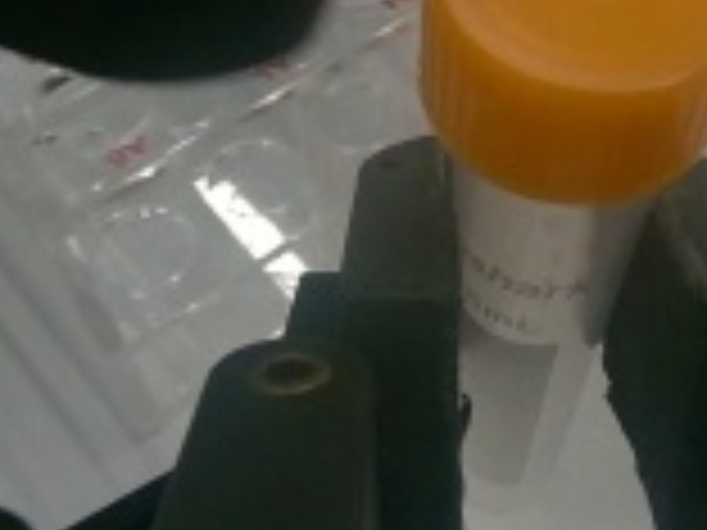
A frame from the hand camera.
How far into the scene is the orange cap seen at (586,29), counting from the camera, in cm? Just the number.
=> 6.2
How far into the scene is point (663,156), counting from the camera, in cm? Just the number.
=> 6.5
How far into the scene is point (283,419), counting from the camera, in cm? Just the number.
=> 7.0
